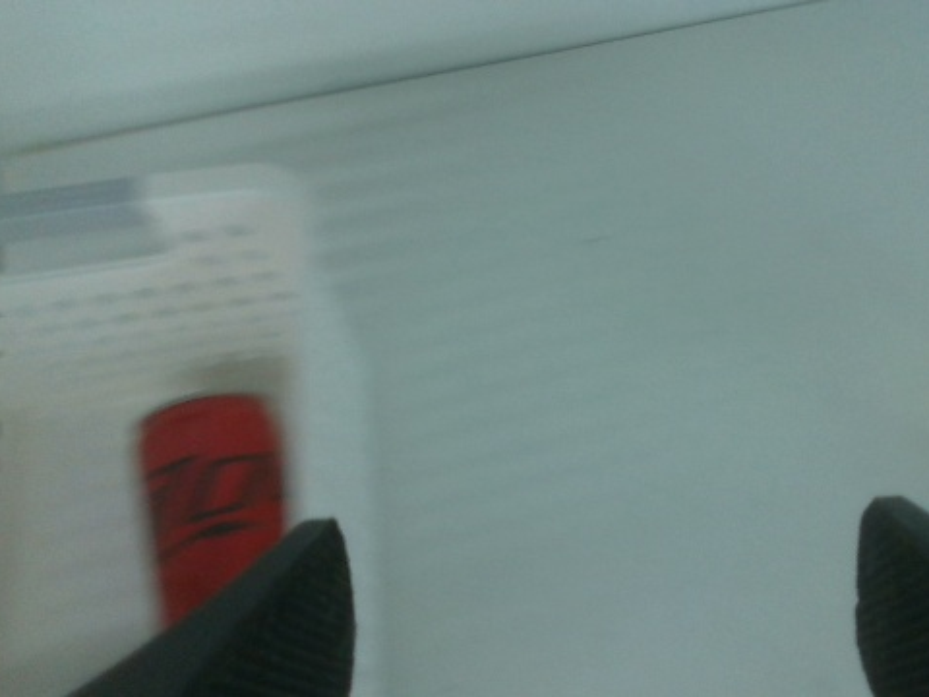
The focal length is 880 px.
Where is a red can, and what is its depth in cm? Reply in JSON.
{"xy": [209, 444], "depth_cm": 34.8}
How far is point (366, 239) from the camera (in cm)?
44.6
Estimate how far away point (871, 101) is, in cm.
46.6
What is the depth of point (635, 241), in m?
0.442
